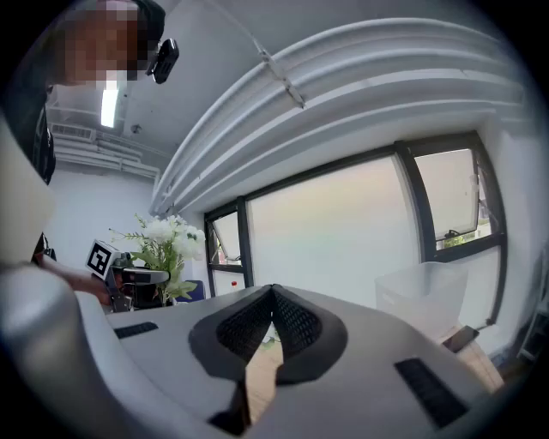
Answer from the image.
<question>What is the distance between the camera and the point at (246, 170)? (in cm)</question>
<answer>105.7</answer>
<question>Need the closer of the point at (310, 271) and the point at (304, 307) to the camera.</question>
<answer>point at (304, 307)</answer>
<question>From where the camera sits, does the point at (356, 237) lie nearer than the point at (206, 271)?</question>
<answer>yes</answer>
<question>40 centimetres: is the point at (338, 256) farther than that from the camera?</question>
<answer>yes</answer>
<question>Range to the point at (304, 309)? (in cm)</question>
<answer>7.4</answer>
